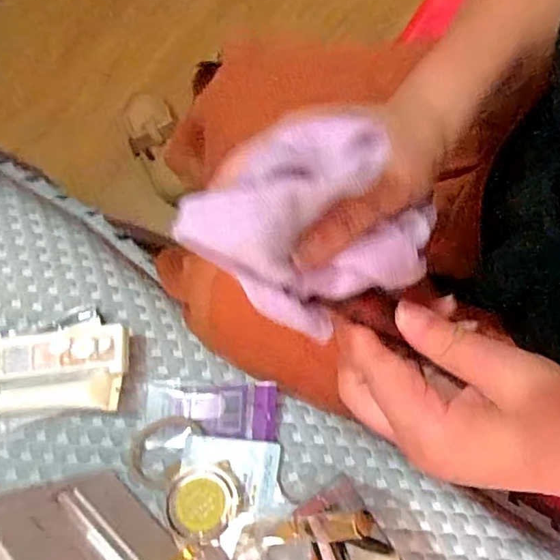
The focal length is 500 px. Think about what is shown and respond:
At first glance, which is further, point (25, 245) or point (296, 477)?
point (25, 245)

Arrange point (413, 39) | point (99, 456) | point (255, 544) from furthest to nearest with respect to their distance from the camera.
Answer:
point (413, 39) → point (99, 456) → point (255, 544)

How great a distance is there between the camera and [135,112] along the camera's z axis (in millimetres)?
1088

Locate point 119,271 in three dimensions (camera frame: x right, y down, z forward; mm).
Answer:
(-130, -8, 456)

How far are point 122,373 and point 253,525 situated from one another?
147 millimetres

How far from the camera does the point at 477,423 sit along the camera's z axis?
7.93 inches

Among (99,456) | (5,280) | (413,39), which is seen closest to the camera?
(99,456)

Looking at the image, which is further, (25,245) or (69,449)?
(25,245)

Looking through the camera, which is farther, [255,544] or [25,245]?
[25,245]

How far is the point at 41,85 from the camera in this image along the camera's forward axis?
111.6 cm

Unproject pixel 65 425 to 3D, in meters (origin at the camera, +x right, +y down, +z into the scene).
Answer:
(-0.156, 0.109, 0.414)

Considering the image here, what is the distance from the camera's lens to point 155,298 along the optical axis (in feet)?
1.454

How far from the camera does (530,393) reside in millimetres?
197

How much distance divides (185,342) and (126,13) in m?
0.960

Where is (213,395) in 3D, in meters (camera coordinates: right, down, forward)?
(-0.046, 0.087, 0.395)

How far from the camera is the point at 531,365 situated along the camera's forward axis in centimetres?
20.5

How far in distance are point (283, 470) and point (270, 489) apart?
1.6 centimetres

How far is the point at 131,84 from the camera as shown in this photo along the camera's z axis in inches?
42.61

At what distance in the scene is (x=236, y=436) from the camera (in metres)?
0.386

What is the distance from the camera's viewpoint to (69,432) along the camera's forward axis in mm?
414

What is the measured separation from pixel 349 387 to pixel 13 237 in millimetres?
346

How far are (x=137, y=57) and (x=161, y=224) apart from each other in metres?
0.365

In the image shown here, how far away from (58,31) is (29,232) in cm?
82.6
